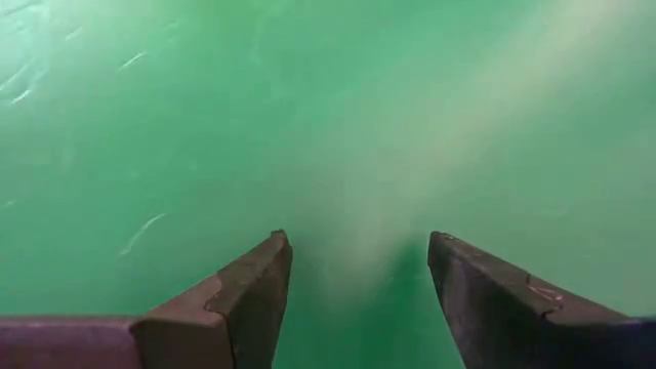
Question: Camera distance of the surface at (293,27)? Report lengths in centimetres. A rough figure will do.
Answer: Close to 13 centimetres.

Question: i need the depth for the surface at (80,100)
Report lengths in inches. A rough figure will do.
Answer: It's 5 inches away.

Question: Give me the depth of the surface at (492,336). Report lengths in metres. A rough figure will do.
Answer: 0.07 metres from the camera.

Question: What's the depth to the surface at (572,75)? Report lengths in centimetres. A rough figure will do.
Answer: Approximately 15 centimetres.

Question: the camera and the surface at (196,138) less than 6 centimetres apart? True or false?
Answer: false

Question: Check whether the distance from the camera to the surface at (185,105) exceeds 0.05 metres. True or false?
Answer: true

